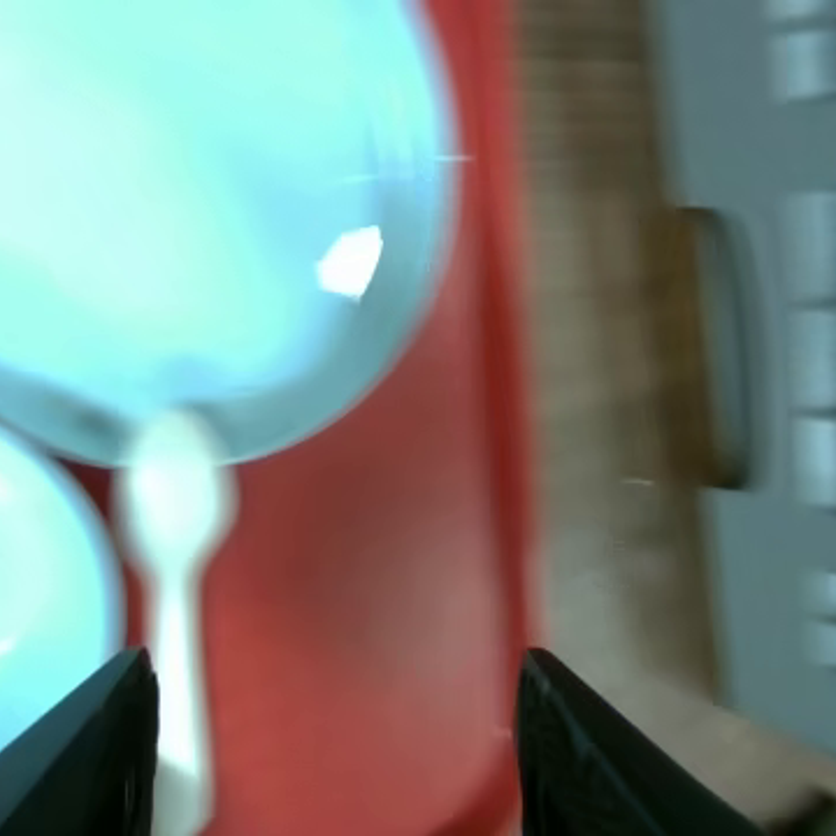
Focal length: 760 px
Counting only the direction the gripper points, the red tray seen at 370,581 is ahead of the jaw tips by 16.8 cm.
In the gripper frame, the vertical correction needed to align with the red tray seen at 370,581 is 11.6 cm down.
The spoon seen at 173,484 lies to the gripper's left.
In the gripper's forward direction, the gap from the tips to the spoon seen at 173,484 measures 11.7 cm.
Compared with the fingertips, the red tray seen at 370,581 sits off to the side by 1.1 cm to the right.
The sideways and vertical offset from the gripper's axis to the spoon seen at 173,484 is 4.8 cm to the left and 4.0 cm down.
